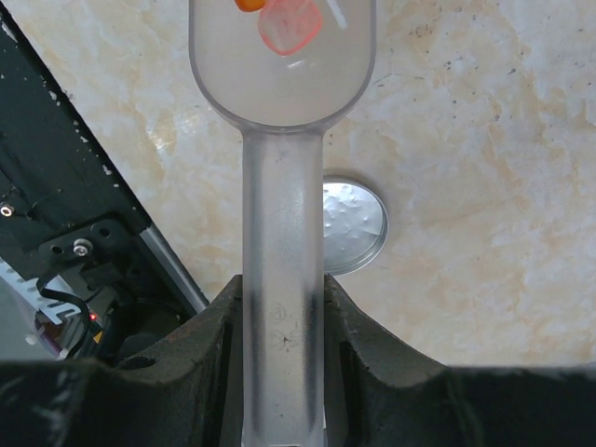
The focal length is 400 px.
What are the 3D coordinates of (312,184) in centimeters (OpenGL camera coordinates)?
(0.4, 1.2, -12.4)

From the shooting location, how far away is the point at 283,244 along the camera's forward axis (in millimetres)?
121

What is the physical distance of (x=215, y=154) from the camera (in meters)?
0.267

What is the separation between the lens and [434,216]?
30.4 centimetres

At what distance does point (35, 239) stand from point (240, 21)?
0.252 meters

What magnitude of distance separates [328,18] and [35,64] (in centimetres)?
19.7

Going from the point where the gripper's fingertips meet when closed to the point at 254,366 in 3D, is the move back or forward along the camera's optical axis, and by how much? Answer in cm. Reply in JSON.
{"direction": "back", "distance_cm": 3.0}

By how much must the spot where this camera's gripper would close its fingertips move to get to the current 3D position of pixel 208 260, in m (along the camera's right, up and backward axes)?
(-0.066, -0.007, -0.168)

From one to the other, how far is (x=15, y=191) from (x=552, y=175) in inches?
14.74

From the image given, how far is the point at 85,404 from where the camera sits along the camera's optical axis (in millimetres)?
33

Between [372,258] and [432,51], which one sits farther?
[372,258]

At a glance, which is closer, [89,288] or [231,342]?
[231,342]

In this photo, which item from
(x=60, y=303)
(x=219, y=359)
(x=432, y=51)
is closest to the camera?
(x=219, y=359)

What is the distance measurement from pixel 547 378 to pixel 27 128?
0.968 feet

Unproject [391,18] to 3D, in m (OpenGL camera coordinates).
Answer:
(0.053, 0.115, -0.226)

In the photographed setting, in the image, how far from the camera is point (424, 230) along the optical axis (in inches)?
12.23

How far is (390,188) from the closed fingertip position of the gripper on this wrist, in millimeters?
163

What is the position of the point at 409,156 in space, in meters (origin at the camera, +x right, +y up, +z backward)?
(0.076, 0.045, -0.275)

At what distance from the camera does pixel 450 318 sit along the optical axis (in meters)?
0.369

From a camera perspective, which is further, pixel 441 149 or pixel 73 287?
pixel 73 287

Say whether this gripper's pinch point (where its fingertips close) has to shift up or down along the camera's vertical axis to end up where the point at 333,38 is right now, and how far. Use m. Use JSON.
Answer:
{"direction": "up", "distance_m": 0.077}

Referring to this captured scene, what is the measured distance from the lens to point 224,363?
0.263ft

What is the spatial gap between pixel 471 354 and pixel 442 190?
0.202 meters

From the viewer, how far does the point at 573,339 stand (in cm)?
39.7

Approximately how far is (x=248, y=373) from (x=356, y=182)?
187mm

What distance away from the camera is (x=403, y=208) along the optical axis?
0.299 meters

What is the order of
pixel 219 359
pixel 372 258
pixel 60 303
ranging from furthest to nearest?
pixel 60 303 > pixel 372 258 > pixel 219 359
